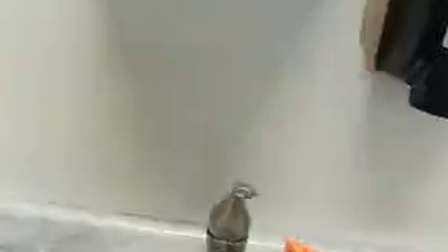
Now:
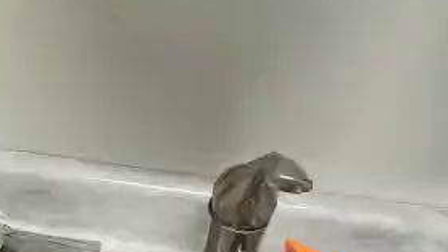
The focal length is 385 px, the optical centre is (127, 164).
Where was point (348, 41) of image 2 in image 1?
[289, 129]
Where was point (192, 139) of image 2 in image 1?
[195, 196]
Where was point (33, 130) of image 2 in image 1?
[83, 190]
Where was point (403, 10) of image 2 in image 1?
[317, 111]
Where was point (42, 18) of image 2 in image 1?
[99, 115]
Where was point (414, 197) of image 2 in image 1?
[357, 239]
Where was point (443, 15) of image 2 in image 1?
[342, 113]
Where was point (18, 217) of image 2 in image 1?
out of view
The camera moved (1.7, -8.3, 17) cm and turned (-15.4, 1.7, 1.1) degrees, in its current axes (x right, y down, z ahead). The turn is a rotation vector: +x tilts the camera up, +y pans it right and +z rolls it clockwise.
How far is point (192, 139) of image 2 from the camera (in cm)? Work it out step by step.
Match in image 1: (195, 196)
Lens distortion: small
Corrected for the turn = (195, 196) rotated by (15.4, -1.7, -1.1) degrees = (184, 90)
Shift in y = 90 - 139 = -49 px
Pixels from centre = 90 - 164 = -74 px
Depth = (focal length * move down - pixels from centre * move ahead) / shift = (385 * (-8.3) - (-74) * 17) / (-49) = (-3195.5 - (-1258)) / (-49) = -1937.5 / (-49) = 39.5 cm
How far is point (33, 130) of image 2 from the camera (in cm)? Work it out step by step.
Match in image 1: (83, 190)
Lens distortion: small
Corrected for the turn = (83, 190) rotated by (15.4, -1.7, -1.1) degrees = (70, 86)
Shift in y = 86 - 130 = -44 px
Pixels from centre = 86 - 164 = -78 px
Depth = (focal length * move down - pixels from centre * move ahead) / shift = (385 * (-8.3) - (-78) * 17) / (-44) = (-3195.5 - (-1326)) / (-44) = -1869.5 / (-44) = 42.5 cm
